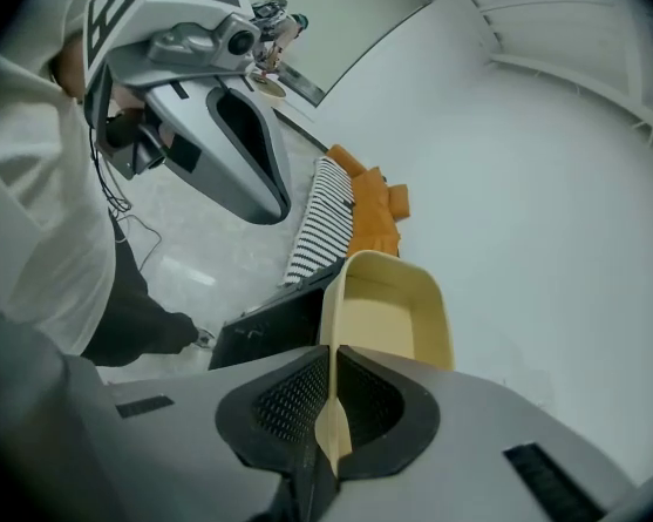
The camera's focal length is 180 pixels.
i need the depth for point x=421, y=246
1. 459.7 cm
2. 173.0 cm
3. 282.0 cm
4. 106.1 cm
4

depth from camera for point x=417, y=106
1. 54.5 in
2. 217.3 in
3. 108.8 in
1

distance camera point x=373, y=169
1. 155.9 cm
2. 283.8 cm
1

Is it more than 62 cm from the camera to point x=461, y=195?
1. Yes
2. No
1

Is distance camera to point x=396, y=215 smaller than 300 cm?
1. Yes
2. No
1

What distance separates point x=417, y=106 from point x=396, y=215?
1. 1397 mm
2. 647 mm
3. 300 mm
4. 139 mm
1

